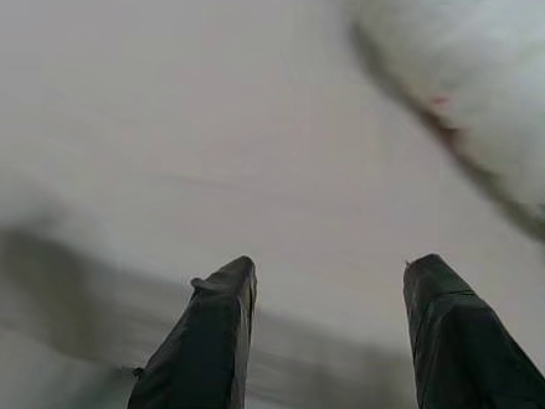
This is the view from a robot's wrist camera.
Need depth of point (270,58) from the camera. 36.4 centimeters
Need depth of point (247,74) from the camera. 36.0 centimeters
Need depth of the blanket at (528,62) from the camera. 24.6 centimeters
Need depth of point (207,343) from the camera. 7.2 centimeters
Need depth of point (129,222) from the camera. 32.9 centimeters
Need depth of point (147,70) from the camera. 38.0 centimeters
